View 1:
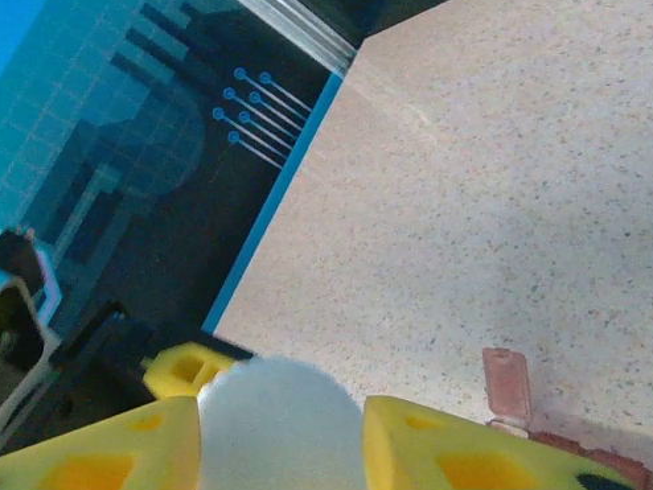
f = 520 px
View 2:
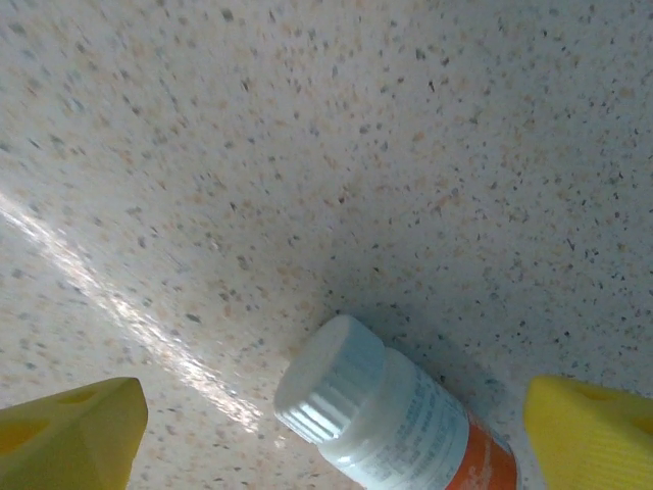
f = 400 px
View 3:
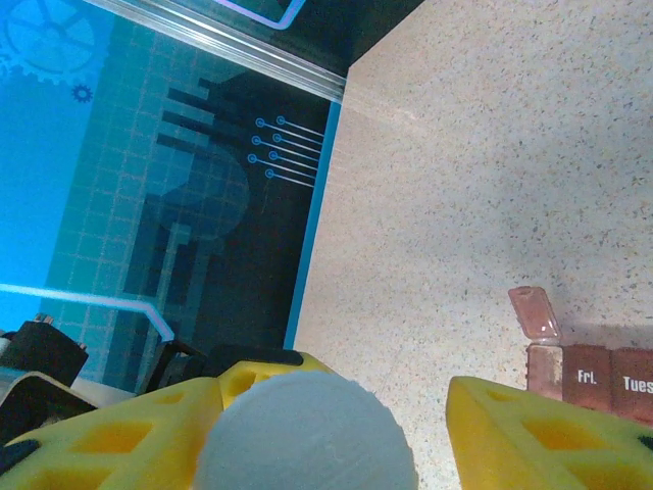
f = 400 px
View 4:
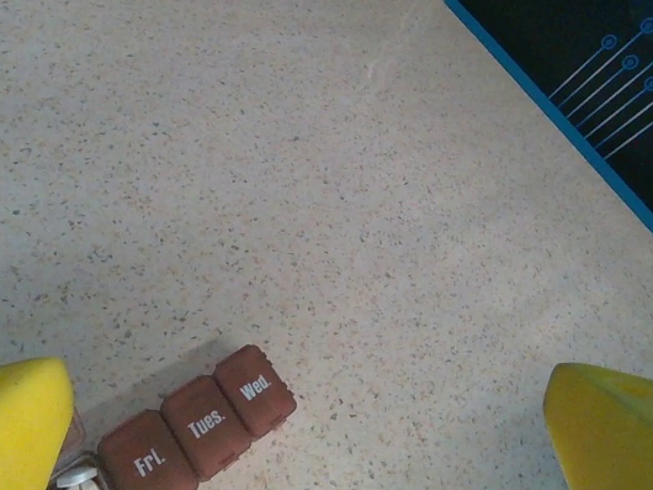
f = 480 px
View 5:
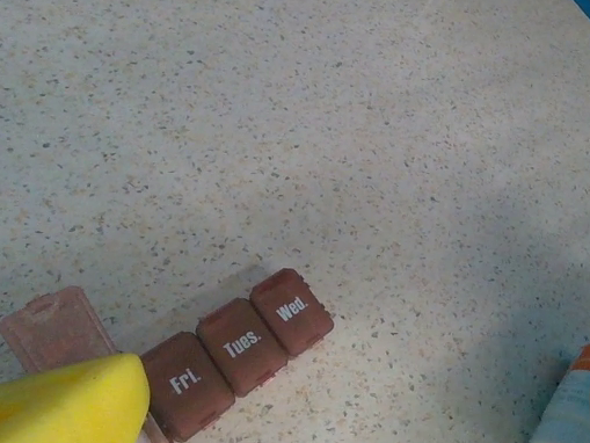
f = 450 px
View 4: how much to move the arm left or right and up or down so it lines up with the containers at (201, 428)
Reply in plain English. Needs 1.8 inches to the left and 4.2 inches down to point at the containers at (201, 428).
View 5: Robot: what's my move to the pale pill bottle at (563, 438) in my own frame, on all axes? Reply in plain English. Estimate: 4.0 inches to the right, 5.3 inches down and 3.5 inches forward.
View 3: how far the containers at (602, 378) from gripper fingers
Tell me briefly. About 8.4 inches from the containers at (602, 378).
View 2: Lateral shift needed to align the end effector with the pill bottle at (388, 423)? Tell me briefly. Around 0.7 inches to the right.
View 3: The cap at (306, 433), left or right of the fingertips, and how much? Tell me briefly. Estimate: 0.2 inches to the left.
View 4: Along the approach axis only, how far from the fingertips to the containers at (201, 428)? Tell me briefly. Around 2.9 inches to go.
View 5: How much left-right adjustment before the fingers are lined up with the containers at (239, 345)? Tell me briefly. Probably 2.3 inches to the left.
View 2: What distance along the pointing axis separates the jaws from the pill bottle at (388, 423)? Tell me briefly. Around 0.6 inches forward.
